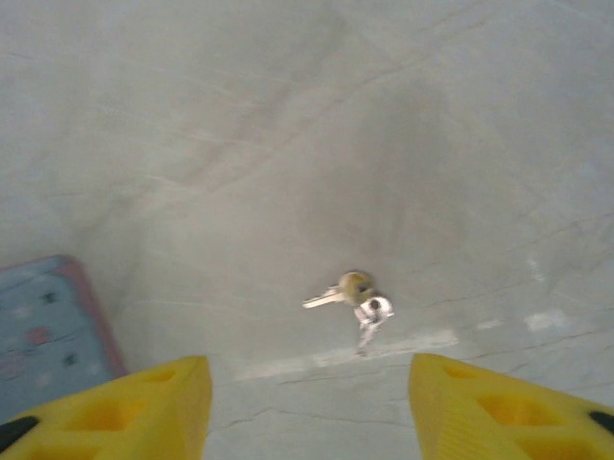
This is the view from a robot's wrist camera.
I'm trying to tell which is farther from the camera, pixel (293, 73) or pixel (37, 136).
Pixel (37, 136)
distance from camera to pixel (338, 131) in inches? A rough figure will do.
About 6 in
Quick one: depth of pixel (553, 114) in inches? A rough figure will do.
About 5 in
